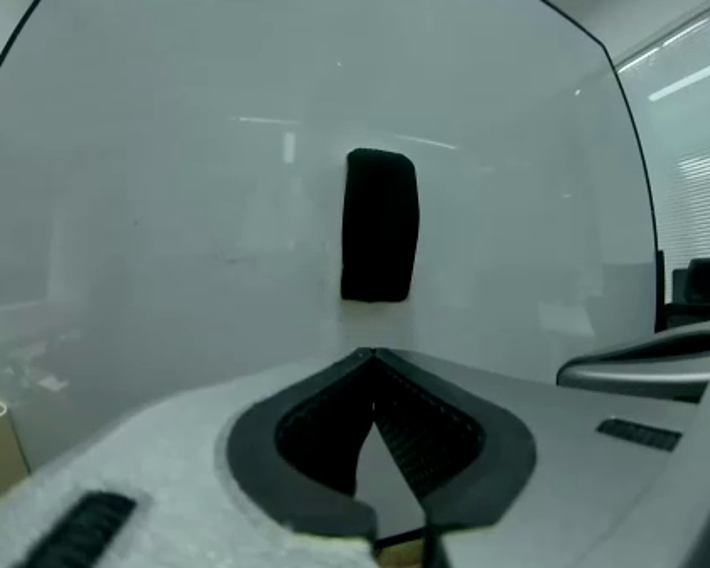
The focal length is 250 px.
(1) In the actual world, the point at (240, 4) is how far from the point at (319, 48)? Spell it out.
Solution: Eleven centimetres
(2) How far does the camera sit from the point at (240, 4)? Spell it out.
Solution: Fifteen centimetres
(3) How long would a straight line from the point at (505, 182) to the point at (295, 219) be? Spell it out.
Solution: Twenty-one centimetres
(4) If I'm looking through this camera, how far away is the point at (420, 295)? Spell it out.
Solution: Twenty centimetres
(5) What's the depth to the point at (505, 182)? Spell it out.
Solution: Twenty-two centimetres
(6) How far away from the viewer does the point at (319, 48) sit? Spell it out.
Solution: Seventeen centimetres
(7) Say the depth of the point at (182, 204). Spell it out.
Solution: Sixteen centimetres
